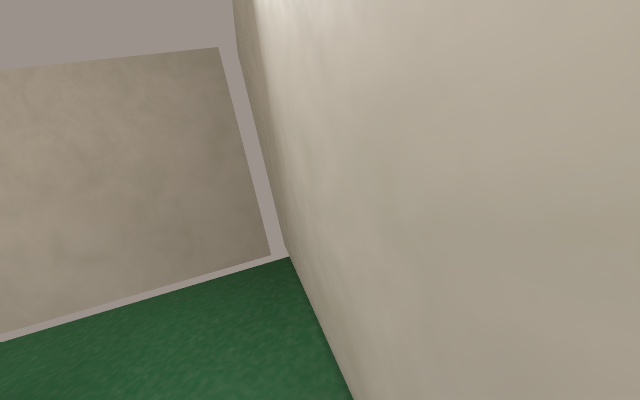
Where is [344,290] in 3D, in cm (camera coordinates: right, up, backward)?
(7.1, -26.1, -74.9)

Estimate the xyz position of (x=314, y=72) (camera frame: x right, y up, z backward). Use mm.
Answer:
(-11, 262, -534)

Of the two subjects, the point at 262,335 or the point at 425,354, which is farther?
the point at 262,335

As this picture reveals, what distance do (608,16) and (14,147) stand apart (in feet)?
11.475

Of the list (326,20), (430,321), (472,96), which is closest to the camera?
(472,96)

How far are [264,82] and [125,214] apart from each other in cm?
213.5

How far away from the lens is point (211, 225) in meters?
2.728

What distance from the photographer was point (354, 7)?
0.326 m

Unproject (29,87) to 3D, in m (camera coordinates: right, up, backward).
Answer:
(-2.474, 0.958, -2.215)

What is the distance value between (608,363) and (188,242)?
2.981 m

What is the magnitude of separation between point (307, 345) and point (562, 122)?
153.5 centimetres

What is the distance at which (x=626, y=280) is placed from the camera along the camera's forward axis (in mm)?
137

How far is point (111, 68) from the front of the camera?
2347 millimetres

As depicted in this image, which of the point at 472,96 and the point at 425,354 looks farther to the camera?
the point at 425,354

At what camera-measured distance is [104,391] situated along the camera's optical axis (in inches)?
54.95

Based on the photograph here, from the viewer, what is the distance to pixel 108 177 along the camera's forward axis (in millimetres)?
2440

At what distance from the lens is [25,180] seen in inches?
89.87

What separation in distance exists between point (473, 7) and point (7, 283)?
3.731m

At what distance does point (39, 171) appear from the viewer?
230.1cm

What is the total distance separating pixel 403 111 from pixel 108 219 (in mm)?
3058

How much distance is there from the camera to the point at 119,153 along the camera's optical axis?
8.005ft

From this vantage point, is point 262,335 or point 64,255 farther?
point 64,255

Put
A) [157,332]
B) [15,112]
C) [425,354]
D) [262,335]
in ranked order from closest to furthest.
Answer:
1. [425,354]
2. [262,335]
3. [157,332]
4. [15,112]
